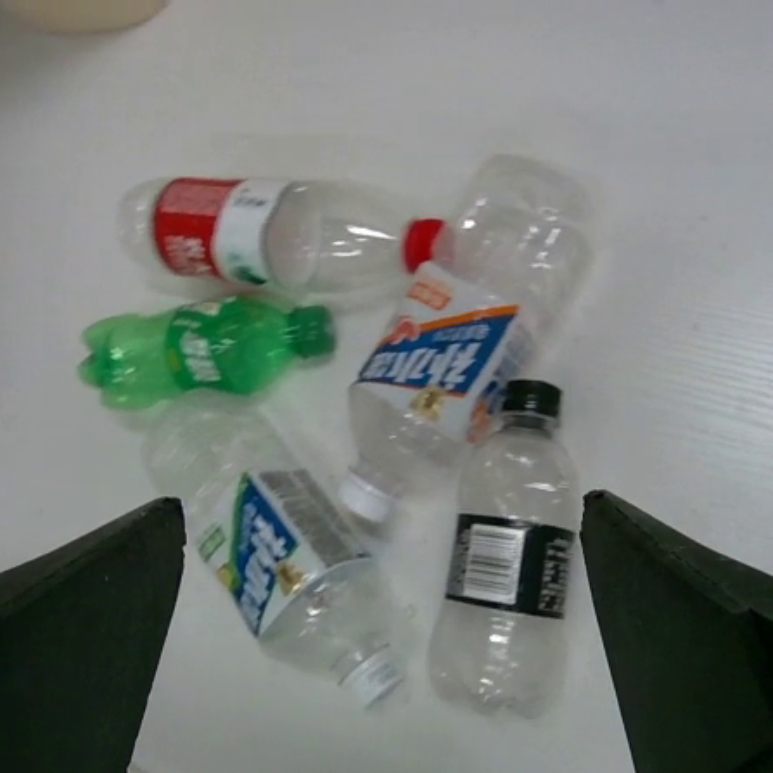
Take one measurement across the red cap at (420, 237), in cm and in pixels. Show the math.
Real size: about 3.0 cm
Endpoints: (409, 270), (428, 218)
Size in pixels = sqrt((428 - 409)^2 + (270 - 218)^2) = 55 px
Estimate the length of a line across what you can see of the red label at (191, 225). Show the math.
Real size: about 6.0 cm
Endpoints: (182, 274), (201, 179)
Size in pixels = sqrt((201 - 182)^2 + (274 - 179)^2) = 97 px
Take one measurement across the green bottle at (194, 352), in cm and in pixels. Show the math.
Real size: about 16.6 cm
Endpoints: (78, 370), (333, 331)
Size in pixels = sqrt((333 - 78)^2 + (370 - 331)^2) = 258 px
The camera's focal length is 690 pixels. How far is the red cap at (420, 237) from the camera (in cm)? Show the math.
Depth = focal length * real size / size in pixels = 690 * 3.0 / 55 = 37.6 cm
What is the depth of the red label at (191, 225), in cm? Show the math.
Depth = focal length * real size / size in pixels = 690 * 6.0 / 97 = 42.7 cm
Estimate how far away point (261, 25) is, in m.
0.505
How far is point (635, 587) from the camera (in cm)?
11.3
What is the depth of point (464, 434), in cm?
33.5
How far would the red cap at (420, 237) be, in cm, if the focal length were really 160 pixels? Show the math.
Depth = focal length * real size / size in pixels = 160 * 3.0 / 55 = 8.7 cm
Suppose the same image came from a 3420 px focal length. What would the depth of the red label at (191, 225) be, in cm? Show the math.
Depth = focal length * real size / size in pixels = 3420 * 6.0 / 97 = 211.5 cm
